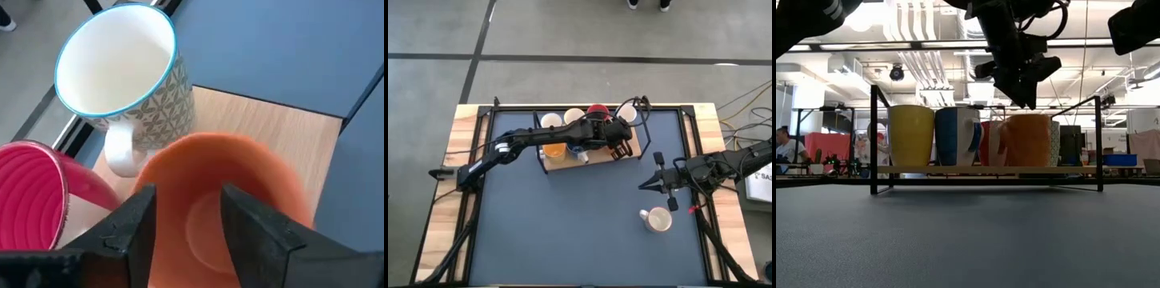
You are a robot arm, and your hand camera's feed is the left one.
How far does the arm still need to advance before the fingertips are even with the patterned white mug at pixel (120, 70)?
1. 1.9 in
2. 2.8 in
2
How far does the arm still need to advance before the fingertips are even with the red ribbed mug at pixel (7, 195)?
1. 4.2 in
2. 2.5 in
2
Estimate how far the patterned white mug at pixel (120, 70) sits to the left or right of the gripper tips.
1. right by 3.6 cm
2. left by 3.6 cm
2
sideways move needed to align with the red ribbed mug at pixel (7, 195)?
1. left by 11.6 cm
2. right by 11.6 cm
1
